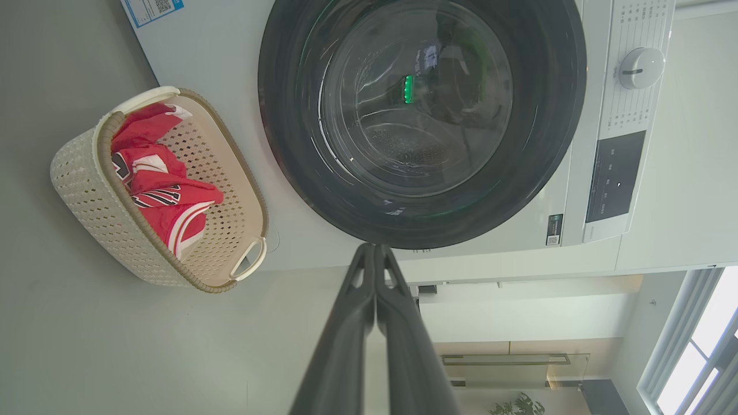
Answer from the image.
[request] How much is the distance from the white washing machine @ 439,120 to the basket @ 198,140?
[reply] Best guess: 418mm.
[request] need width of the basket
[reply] Roughly 240mm.
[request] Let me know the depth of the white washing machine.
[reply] 507mm.
